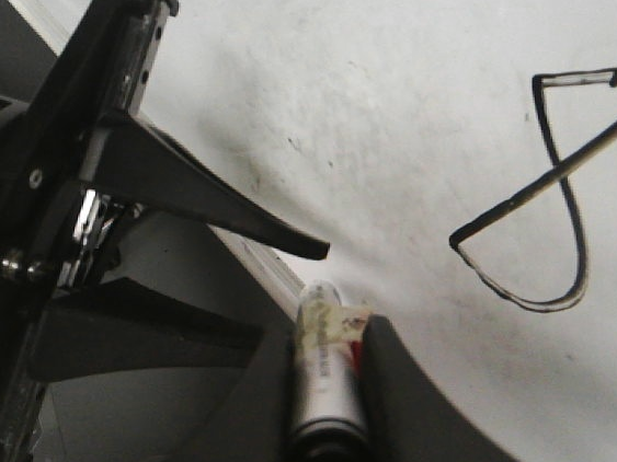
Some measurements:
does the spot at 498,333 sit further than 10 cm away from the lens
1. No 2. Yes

2.

